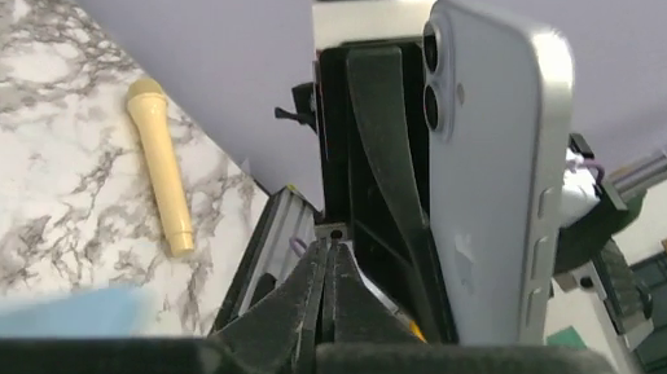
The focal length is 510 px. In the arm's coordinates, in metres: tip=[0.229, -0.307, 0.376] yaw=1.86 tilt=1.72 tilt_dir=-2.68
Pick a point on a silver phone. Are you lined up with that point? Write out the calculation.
Silver phone: pixel (497, 69)
Going straight down, the gripper lands at: (328, 255)
Error right in the image ≈ -0.022 m (measured parallel to the ground, though from here the point appears right of the landing spot)
Error up in the image ≈ -0.009 m (measured parallel to the ground, though from here the point appears above the landing spot)
Image right, in the arm's axes = (cos(yaw), sin(yaw)) = (cos(1.86), sin(1.86)) = (-0.285, 0.958)
Image up, in the arm's axes = (-sin(yaw), cos(yaw)) = (-0.958, -0.285)
Move = error right * image right + error up * image up = -0.022 * (-0.285, 0.958) + (-0.009) * (-0.958, -0.285) = (0.015, -0.019) m
Goal = tip + move = (0.229, -0.307) + (0.015, -0.019) = (0.244, -0.326) m
Distance to move = sqrt(0.015^2 + (-0.019)^2) = 0.024 m
Lined up (within 0.02 m)? 0.024 >= 0.02, so no
